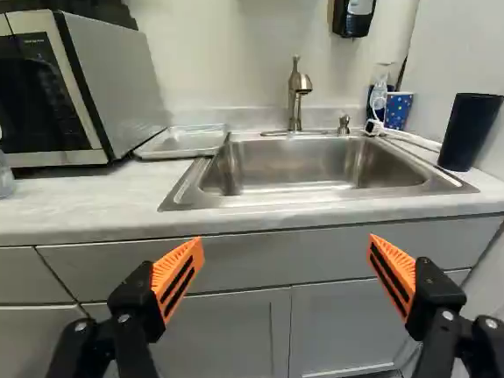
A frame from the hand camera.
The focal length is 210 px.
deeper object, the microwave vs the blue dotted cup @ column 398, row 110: the blue dotted cup
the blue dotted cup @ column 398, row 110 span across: 0.079 metres
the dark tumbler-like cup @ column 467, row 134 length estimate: 0.170 metres
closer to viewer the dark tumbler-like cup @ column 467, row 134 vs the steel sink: the dark tumbler-like cup
